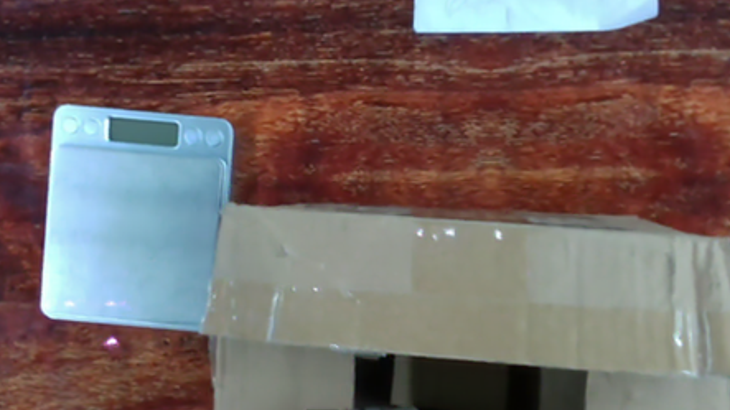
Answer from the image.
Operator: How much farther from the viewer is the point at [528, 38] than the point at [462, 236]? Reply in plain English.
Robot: The point at [528, 38] is farther by 13.6cm.
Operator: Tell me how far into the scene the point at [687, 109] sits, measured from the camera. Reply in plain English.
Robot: Around 43.4cm.
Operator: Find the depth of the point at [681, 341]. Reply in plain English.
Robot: 28.5cm from the camera.
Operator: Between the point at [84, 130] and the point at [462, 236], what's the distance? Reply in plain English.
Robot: Estimated: 25.5cm.
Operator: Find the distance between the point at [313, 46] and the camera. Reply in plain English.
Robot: The depth is 44.6cm.
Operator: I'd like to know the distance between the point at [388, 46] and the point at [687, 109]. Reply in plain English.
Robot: That's roughly 17.7cm.
